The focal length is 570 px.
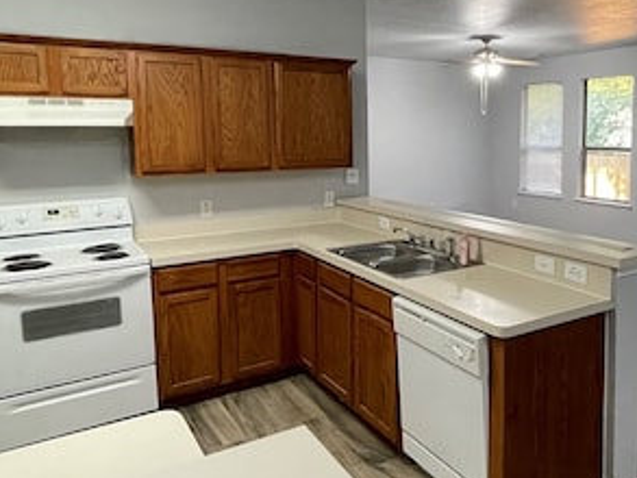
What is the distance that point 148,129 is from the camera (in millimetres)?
3521

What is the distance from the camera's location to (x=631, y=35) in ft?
18.8

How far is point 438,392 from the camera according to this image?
97.0 inches

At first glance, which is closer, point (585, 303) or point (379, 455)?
point (585, 303)

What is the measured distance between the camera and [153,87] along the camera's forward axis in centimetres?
349

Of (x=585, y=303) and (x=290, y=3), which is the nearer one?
(x=585, y=303)

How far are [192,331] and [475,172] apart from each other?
6607 mm

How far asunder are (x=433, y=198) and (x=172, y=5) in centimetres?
575

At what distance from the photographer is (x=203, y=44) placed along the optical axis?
12.6 feet

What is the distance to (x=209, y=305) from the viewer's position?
3542mm

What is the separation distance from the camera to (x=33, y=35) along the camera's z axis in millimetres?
3288

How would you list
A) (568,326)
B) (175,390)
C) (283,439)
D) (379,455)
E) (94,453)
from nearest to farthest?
(283,439)
(94,453)
(568,326)
(379,455)
(175,390)

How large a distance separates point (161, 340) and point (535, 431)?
2.10 m

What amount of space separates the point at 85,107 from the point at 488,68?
4179mm

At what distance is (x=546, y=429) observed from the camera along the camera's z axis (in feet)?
7.24

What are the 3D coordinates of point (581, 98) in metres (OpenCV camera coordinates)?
(3.72, -1.97, 7.29)

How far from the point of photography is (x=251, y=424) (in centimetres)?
336

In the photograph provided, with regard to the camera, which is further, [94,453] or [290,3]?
[290,3]

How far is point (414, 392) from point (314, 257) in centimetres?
114

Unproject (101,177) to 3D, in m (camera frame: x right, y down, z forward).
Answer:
(-1.28, -0.41, 3.73)

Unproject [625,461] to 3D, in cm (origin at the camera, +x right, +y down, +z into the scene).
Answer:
(136, 97, 241)

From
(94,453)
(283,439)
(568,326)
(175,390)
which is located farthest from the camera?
(175,390)

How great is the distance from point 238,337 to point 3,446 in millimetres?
1199
